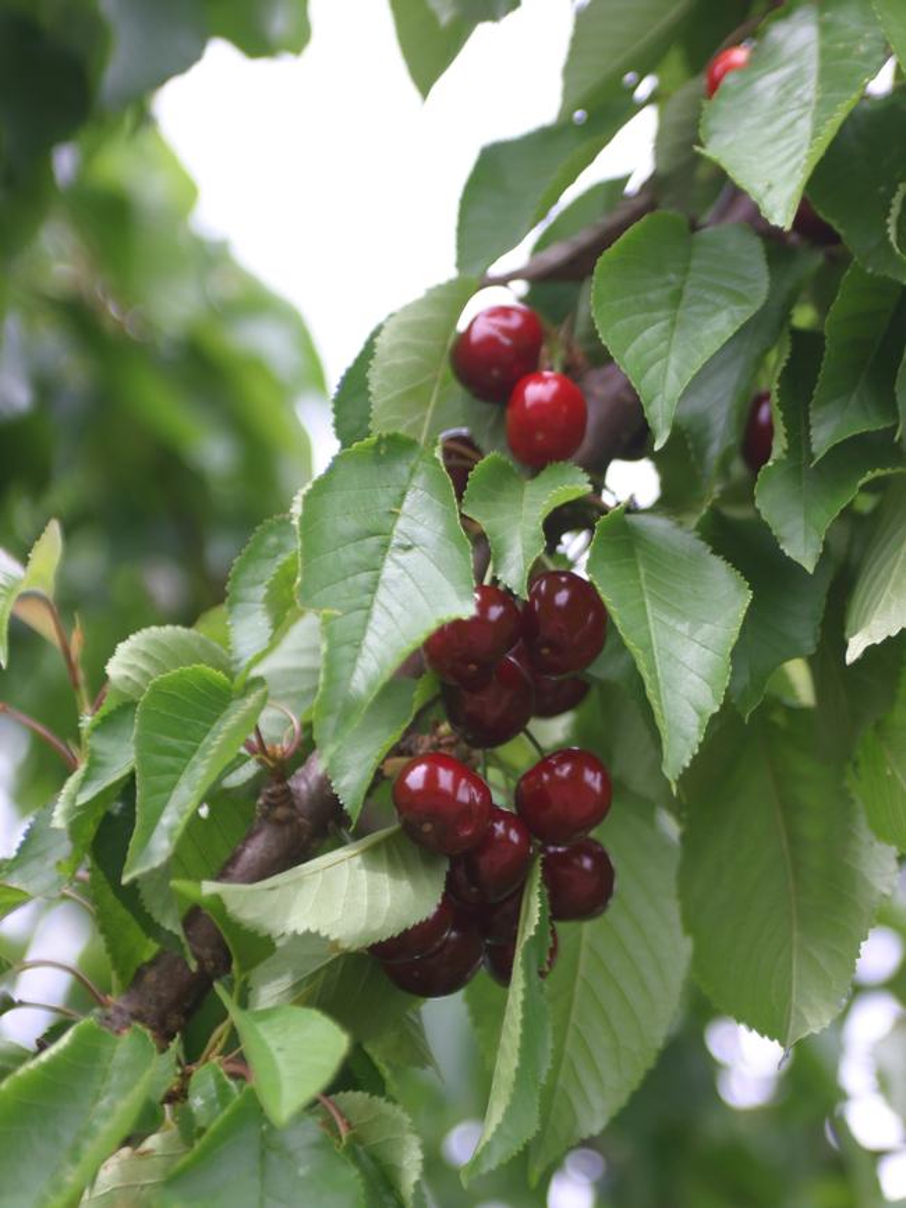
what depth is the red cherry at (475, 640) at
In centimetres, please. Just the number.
50

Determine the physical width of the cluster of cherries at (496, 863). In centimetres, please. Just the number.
5

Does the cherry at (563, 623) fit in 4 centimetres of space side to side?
yes

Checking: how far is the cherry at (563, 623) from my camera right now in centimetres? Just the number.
51

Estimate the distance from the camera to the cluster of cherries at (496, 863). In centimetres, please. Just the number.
51

